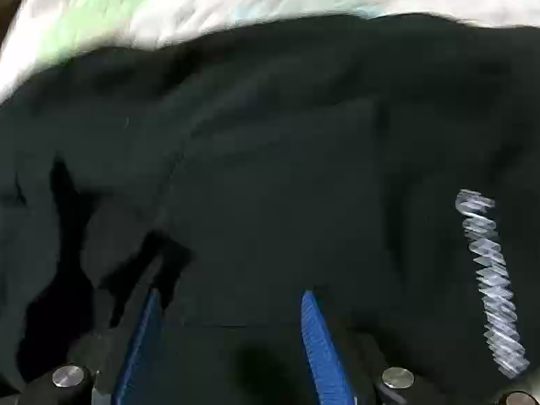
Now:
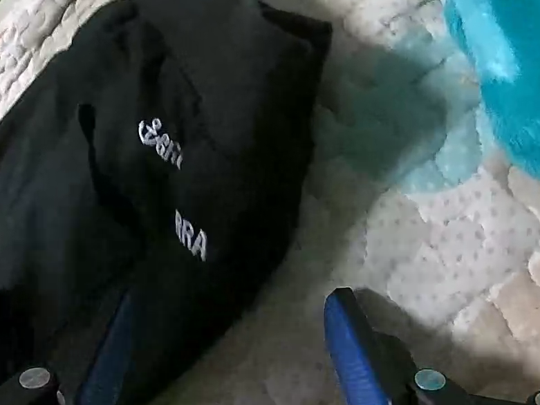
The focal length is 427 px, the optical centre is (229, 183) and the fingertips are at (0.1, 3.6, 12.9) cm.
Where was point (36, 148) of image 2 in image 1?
[277, 91]
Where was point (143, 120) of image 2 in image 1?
[471, 189]
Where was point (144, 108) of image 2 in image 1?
[481, 179]
